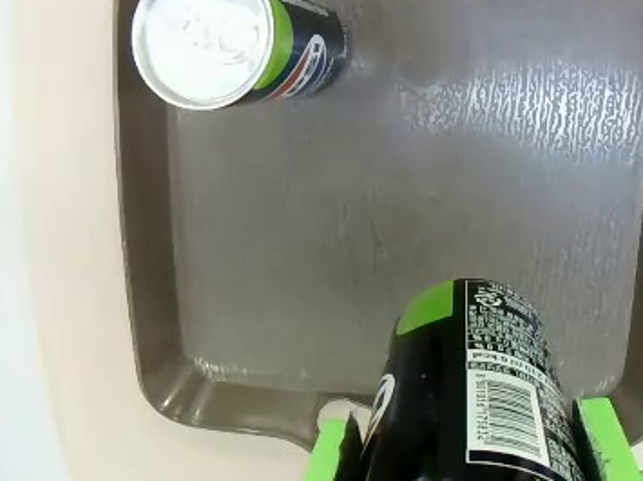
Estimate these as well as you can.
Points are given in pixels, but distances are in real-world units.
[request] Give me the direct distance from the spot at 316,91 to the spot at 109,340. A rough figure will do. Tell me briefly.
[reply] Estimated: 20 cm.
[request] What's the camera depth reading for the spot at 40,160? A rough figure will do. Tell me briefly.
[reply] It's about 38 cm away.
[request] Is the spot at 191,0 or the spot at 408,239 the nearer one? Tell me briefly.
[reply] The spot at 191,0 is nearer.
